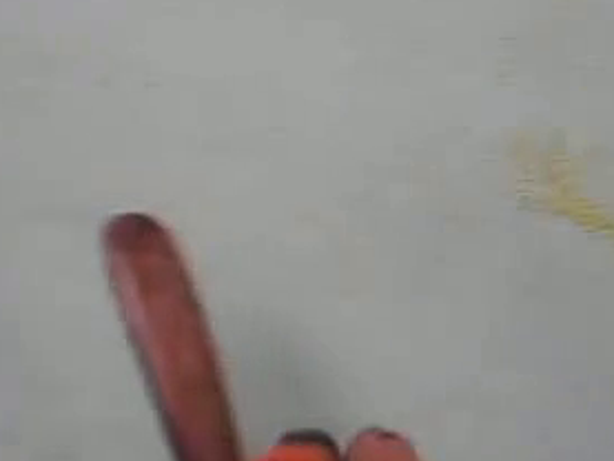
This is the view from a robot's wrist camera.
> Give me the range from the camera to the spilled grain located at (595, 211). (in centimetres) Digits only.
32.8
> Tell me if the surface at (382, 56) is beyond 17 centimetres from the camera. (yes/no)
yes
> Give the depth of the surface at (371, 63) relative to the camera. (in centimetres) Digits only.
31.9
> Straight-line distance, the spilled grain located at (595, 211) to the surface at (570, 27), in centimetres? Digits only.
6.3
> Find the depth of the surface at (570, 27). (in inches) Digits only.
13.7
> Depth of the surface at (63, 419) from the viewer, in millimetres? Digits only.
256
